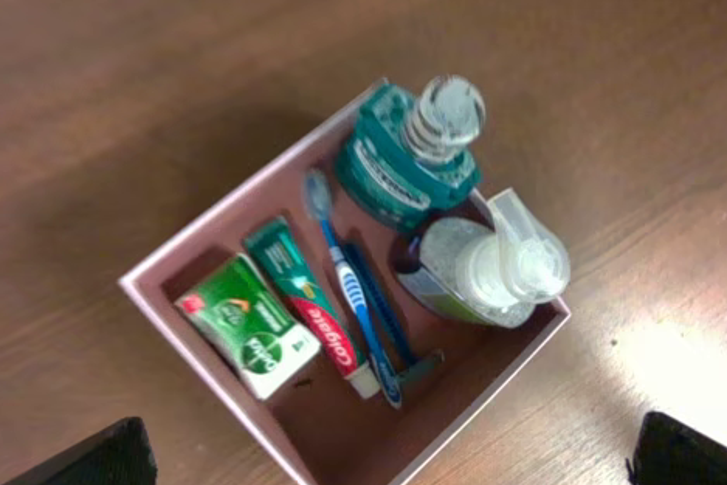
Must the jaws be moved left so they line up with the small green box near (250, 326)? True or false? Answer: true
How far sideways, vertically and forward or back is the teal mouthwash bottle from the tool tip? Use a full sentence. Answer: The three-part move needed to put the fingertips on the teal mouthwash bottle is 5 mm right, 7 mm up and 189 mm forward.
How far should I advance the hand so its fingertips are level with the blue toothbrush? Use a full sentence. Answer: Looking down the gripper's axis, the fingertips are behind the blue toothbrush by 259 mm.
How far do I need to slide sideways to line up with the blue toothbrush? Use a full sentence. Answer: The horizontal offset in the image from the tool tip to the blue toothbrush is 29 mm left.
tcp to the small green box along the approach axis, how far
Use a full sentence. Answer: The forward offset of the small green box from the gripper's fingertips along the tool axis is 215 mm.
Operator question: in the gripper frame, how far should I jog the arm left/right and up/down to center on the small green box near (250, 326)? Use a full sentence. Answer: It's 99 mm left and 114 mm down in the gripper's frame.
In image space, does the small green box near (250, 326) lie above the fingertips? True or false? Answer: True.
